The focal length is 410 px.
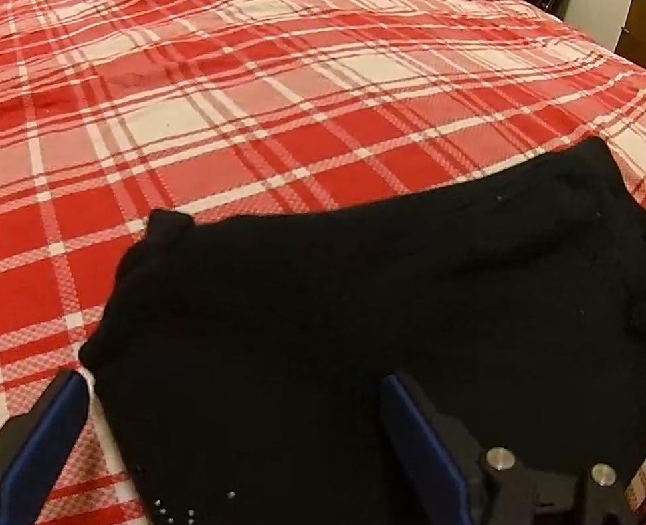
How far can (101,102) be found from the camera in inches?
9.27

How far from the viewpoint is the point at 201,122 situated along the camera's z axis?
23.2 cm

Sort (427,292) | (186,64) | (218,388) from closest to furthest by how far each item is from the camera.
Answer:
1. (218,388)
2. (427,292)
3. (186,64)

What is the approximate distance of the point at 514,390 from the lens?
134mm

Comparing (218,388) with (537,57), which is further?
(537,57)

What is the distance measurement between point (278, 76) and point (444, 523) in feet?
0.924

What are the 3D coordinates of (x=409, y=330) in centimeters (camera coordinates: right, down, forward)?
(3.1, 2.4, 14.2)

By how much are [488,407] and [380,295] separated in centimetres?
5.6

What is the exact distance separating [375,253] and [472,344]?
0.051 m

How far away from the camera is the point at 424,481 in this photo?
82 millimetres

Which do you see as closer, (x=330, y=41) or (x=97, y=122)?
(x=97, y=122)

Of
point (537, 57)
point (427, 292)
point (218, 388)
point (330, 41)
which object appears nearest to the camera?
point (218, 388)

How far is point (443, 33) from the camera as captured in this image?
382 millimetres

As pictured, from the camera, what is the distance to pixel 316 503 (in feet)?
0.318

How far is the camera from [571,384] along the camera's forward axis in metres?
0.137

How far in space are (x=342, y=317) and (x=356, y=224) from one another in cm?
4.0

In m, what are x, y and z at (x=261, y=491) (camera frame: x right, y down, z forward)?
(-0.014, 0.062, 0.098)

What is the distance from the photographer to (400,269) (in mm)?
157

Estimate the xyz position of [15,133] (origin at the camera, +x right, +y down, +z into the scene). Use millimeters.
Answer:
(-197, -88, 204)

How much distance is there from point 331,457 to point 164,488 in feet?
0.158

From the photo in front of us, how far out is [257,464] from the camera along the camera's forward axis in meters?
0.102

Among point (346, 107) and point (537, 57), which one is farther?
point (537, 57)
